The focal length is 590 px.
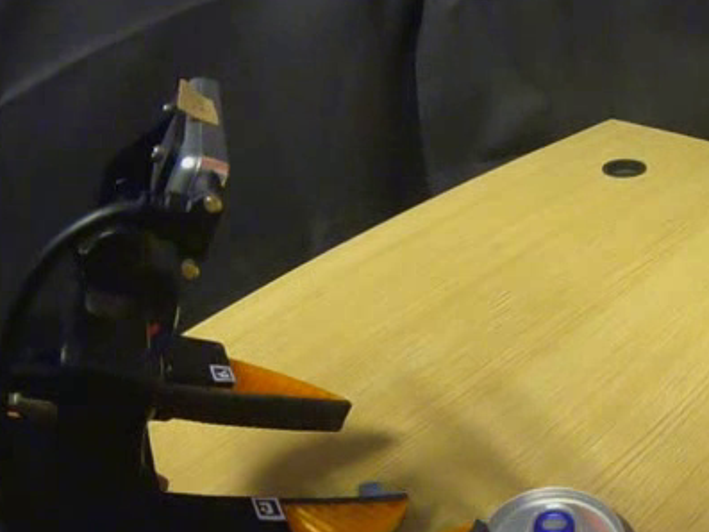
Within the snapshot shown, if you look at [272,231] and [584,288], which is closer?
[584,288]

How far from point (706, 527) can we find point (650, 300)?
0.714ft

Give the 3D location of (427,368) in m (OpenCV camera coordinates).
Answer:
(0.050, 0.082, 0.402)

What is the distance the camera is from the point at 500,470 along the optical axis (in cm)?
30.3

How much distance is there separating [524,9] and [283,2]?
1.115 feet

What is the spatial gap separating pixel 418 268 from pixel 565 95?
0.380 metres

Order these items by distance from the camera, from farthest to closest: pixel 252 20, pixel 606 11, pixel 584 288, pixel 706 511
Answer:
pixel 252 20 → pixel 606 11 → pixel 584 288 → pixel 706 511

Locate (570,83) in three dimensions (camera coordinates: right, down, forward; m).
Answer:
(0.266, -0.281, 0.690)

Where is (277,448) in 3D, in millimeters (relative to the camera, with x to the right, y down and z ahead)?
(-63, 137, 385)

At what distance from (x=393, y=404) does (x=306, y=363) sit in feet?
0.320

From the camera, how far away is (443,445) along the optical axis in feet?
1.101

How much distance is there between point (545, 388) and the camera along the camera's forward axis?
347 millimetres

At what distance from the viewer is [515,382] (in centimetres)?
36.0

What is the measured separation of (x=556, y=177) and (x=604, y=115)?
17.3cm

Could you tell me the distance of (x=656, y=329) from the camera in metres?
0.359

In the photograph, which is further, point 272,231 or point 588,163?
point 272,231

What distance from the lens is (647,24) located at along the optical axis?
1.926 feet

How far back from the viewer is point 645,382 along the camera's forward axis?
1.051ft

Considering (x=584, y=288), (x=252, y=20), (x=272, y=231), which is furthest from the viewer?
(x=272, y=231)

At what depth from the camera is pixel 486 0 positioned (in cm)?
67.8

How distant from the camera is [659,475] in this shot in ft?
0.847

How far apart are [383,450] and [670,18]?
612mm
